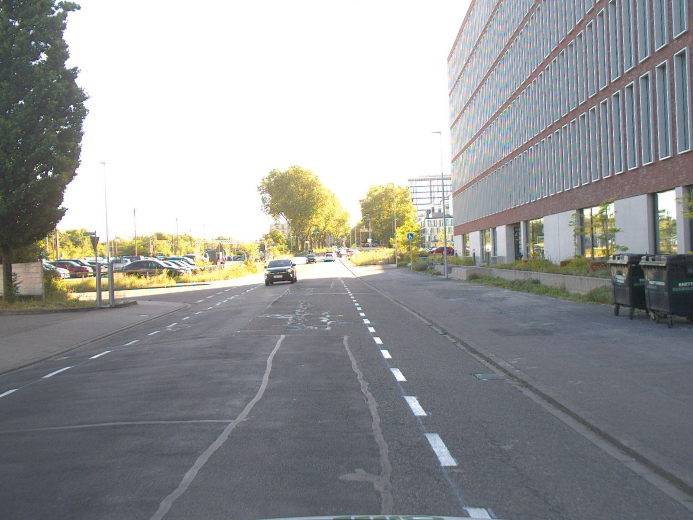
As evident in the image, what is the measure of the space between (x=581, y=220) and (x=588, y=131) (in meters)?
4.20

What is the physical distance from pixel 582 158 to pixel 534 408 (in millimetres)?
25864

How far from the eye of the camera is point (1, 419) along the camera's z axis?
726cm

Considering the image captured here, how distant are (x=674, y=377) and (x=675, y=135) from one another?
623 inches

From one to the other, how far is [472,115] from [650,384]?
5416cm

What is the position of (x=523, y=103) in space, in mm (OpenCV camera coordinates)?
(10584, -8912, 41687)

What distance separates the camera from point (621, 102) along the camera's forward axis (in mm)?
26051

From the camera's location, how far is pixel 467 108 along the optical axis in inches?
2483

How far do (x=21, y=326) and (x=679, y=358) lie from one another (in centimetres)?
1719

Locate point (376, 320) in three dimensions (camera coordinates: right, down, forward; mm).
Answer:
(718, 1362, 16562)

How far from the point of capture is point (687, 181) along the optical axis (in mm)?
21232

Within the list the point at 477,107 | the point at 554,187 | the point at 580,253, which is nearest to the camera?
the point at 580,253

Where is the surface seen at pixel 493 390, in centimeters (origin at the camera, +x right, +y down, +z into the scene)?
(170, 144, 809)

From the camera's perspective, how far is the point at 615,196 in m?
27.3

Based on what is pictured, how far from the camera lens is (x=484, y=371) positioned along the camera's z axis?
30.7 feet

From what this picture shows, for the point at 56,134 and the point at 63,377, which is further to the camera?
the point at 56,134

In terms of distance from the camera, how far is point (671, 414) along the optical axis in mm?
6584

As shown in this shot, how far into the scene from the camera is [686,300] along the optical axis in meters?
13.2

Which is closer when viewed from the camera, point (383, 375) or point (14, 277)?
point (383, 375)

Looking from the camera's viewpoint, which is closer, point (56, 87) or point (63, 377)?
point (63, 377)

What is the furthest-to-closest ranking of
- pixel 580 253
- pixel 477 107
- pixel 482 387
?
1. pixel 477 107
2. pixel 580 253
3. pixel 482 387

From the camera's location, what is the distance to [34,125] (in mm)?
25779

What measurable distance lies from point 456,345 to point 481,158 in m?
46.3
